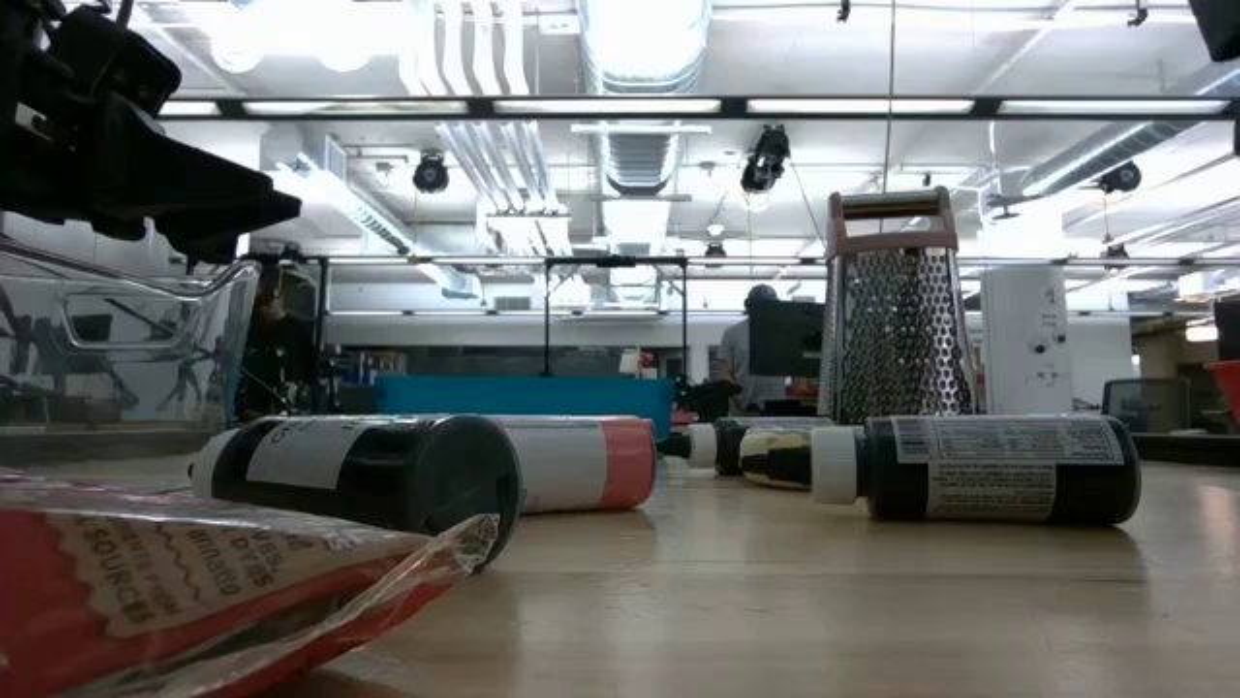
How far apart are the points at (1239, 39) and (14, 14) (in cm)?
58.3
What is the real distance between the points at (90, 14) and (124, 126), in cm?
8.0
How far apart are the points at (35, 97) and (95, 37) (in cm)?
6.0
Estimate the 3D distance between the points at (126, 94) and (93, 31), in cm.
3.3
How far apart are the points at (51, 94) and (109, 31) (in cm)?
4.4
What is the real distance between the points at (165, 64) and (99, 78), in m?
0.045
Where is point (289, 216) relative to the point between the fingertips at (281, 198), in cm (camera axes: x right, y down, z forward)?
-0.4, 0.6, 1.7
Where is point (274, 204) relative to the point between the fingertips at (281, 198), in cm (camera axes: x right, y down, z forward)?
-1.3, 0.0, 1.7
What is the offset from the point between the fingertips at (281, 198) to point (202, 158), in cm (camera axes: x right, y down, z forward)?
-2.5, -1.4, -3.0
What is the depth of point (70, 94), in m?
0.333
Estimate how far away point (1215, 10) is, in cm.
23.8
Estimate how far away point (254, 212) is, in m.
0.375
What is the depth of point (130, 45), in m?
0.346
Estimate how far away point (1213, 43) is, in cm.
24.3
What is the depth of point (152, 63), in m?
0.363
